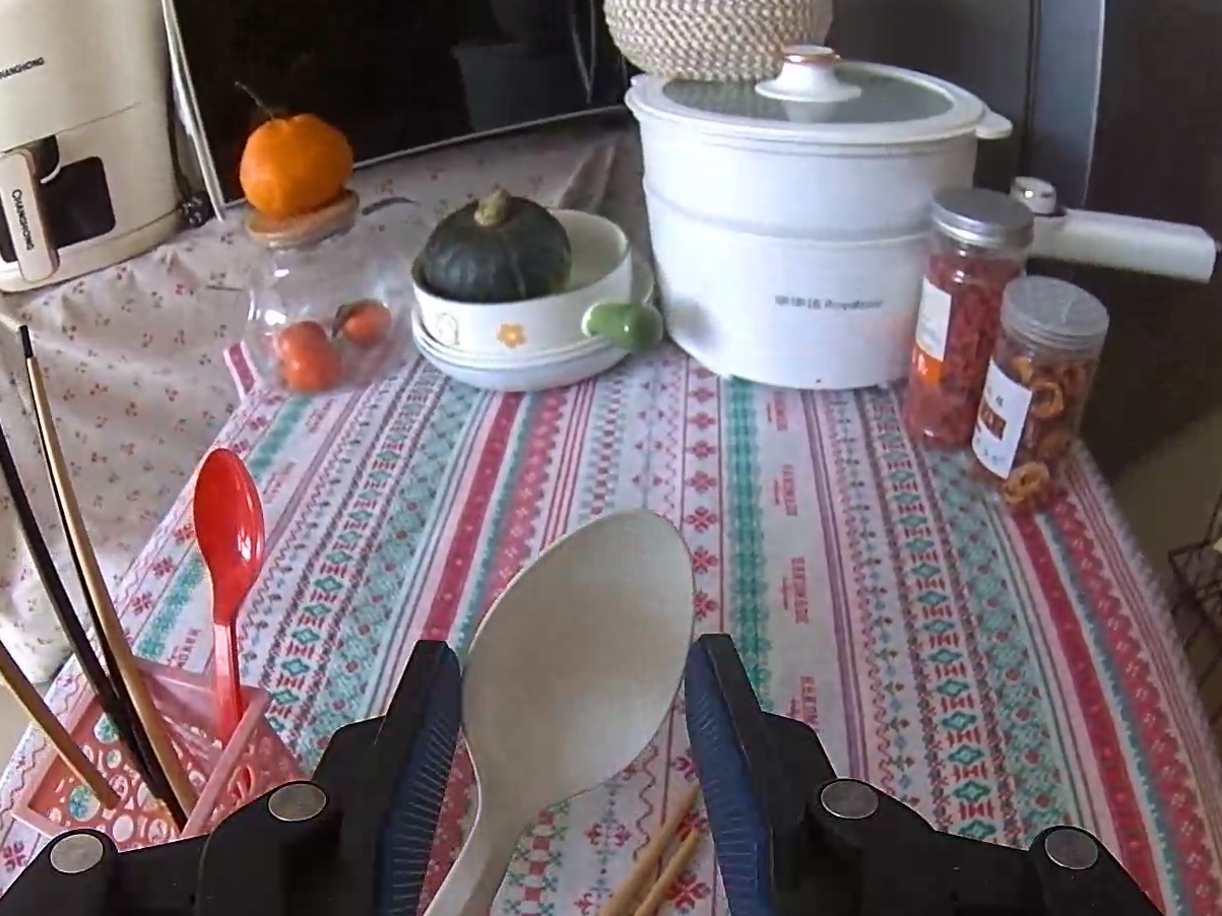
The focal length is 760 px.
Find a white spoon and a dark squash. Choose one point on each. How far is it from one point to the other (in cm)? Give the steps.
White spoon: pixel (582, 656), depth: about 14.4 cm
Dark squash: pixel (513, 278), depth: about 47.4 cm
Gap in the image plane: about 15.7 cm
Depth gap = 47.4 - 14.4 = 33.0 cm
Straight-line distance = sqrt(gap in the image plane^2 + depth gap^2) = sqrt(15.7^2 + 33.0^2) = 36.5 cm
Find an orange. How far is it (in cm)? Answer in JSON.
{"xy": [297, 169], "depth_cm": 46.6}
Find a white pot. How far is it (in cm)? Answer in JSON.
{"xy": [806, 225], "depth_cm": 39.3}
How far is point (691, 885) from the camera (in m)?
0.248
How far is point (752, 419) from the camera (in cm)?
46.4
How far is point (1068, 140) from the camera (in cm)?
47.9
